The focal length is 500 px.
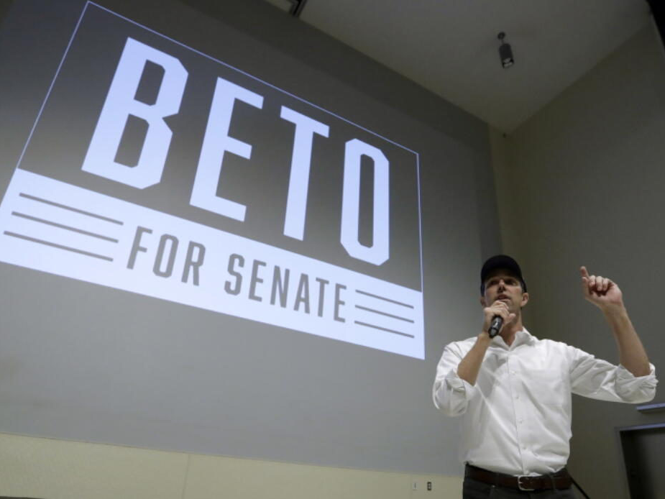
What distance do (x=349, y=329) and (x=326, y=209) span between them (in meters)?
0.80

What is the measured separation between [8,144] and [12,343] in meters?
0.94

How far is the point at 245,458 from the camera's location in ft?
7.85

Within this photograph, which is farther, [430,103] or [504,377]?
[430,103]

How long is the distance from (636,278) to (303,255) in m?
2.44

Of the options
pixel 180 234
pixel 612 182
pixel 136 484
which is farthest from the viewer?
pixel 612 182

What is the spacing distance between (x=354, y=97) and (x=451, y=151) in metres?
0.99

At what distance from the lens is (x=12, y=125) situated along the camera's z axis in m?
2.48

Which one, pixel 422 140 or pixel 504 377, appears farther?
pixel 422 140

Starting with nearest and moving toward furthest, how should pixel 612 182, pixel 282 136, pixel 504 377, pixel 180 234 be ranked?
pixel 504 377 < pixel 180 234 < pixel 282 136 < pixel 612 182

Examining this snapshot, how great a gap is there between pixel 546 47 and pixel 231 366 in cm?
383

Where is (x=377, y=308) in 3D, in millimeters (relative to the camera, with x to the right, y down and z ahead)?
(270, 352, 2982)

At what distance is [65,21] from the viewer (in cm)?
283

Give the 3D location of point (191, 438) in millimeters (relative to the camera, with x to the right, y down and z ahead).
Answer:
(-634, 854, 2313)

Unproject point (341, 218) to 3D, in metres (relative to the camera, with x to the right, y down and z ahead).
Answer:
(0.06, -0.20, 3.20)

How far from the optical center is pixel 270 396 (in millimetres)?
2561

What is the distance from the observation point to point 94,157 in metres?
2.56

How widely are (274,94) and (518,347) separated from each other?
2.52 m

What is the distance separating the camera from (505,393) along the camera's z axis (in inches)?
53.9

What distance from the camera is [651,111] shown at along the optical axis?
147 inches

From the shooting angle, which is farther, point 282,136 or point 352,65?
point 352,65

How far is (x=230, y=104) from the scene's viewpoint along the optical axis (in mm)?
3147

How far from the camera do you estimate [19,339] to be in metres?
2.16
